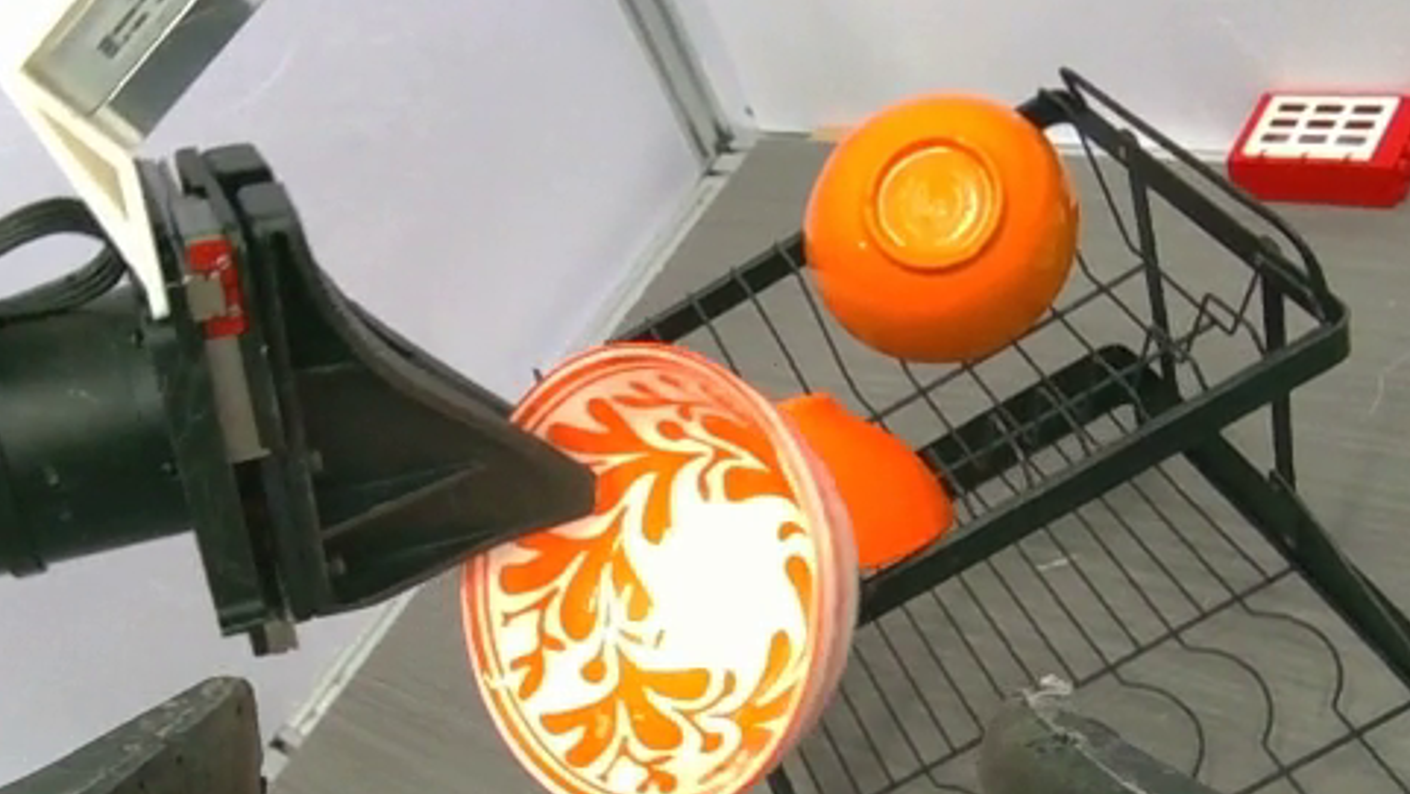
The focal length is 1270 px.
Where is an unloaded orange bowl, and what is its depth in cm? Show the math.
Location: (939, 206)
Opposite edges: (804, 228), (1077, 228)
Size in pixels = 1077 - 804 = 273 px
Physical size ~ 11.3 cm
Distance from the camera = focal length * physical size / size in pixels = 1270 * 11.3 / 273 = 52.6 cm
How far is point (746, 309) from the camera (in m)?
0.952
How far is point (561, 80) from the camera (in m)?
1.010
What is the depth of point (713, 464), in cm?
32.9
